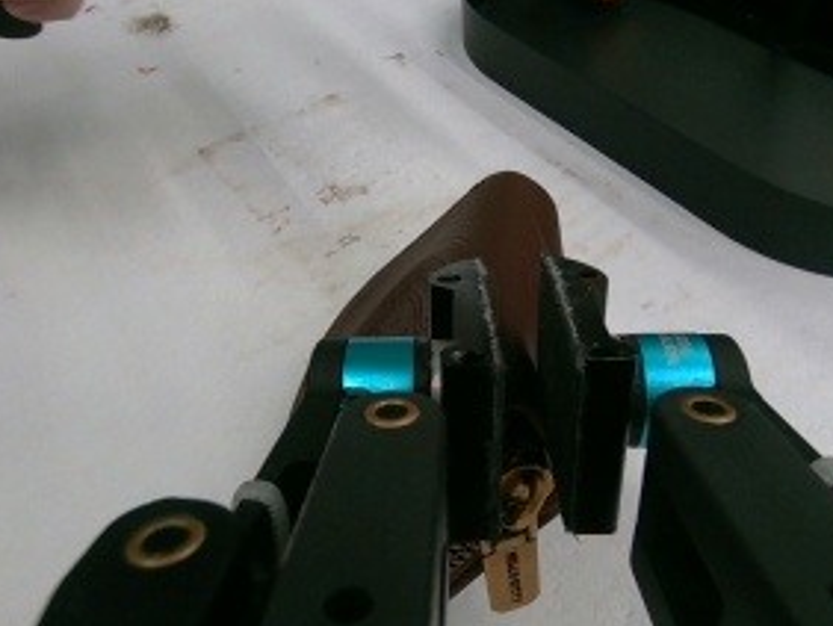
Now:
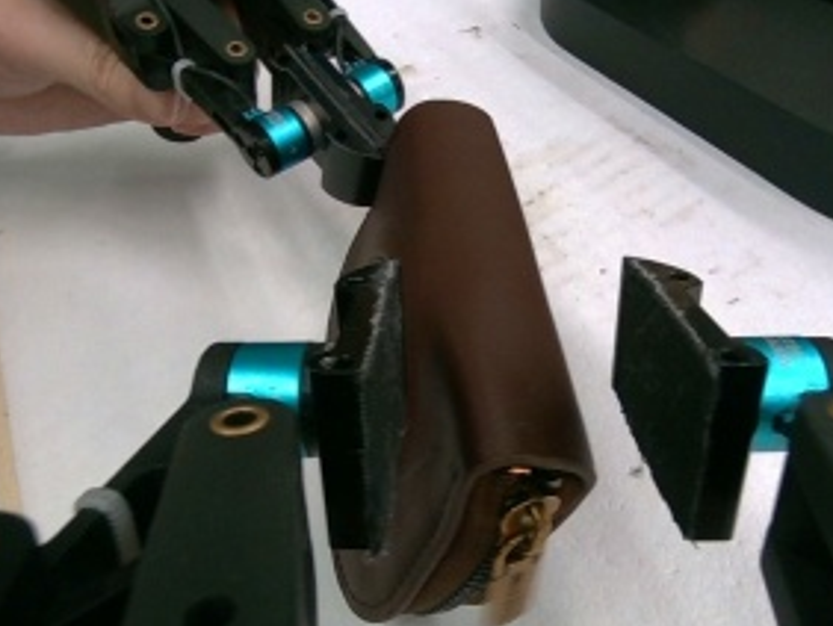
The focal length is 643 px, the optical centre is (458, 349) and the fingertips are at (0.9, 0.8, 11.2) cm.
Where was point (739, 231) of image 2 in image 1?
[668, 264]
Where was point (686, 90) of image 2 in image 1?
[610, 124]
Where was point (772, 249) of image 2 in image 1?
[699, 282]
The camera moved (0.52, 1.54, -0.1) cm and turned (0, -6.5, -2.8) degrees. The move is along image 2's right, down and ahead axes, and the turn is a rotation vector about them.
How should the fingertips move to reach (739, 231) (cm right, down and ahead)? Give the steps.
Same point in image 1: (668, 264)
Lens distortion: small
Corrected for the turn = (668, 264) rotated by (0, 6.5, 2.8) degrees = (756, 273)
Disparity in y = 273 − 231 = 42 px
Pixels from centre = 273 − 349 = -76 px
Depth = (focal length × move down − pixels from centre × move ahead) ÷ disparity = (643 × 1.54 − (-76) × (-0.1)) ÷ 42 = (990.22 − 7.6) ÷ 42 = 982.62 ÷ 42 = 23.4 cm
Right of the camera = (x − centre x) × depth ÷ focal length = (739 − 458) × 23.4 ÷ 643 = 10.2 cm
Down from the camera = (y − centre y) × depth ÷ focal length = (231 − 349) × 23.4 ÷ 643 = -4.3 cm
Offset = (right, down, depth) − fingertips = (10.2, -4.3, 23.4) − (0.9, 0.8, 11.2) = (9.3, -5.1, 12.2) cm
Between the fingers? no
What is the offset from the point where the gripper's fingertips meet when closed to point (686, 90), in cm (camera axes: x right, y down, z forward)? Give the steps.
Same point in image 1: (610, 124)
Lens distortion: small
Corrected for the turn = (610, 124) rotated by (0, 6.5, 2.8) degrees = (701, 126)
Disparity in y = 126 − 90 = 36 px
Pixels from centre = 126 − 349 = -223 px
Depth = (focal length × move down − pixels from centre × move ahead) ÷ disparity = (643 × 1.54 − (-223) × (-0.1)) ÷ 36 = (990.22 − 22.3) ÷ 36 = 967.92 ÷ 36 = 26.9 cm
Right of the camera ≈ 9.6 cm
Down from the camera ≈ -11.0 cm
Offset = (right, down, depth) − fingertips = (9.6, -11.0, 26.9) − (0.9, 0.8, 11.2) = (8.7, -11.8, 15.7) cm
Between the fingers? no
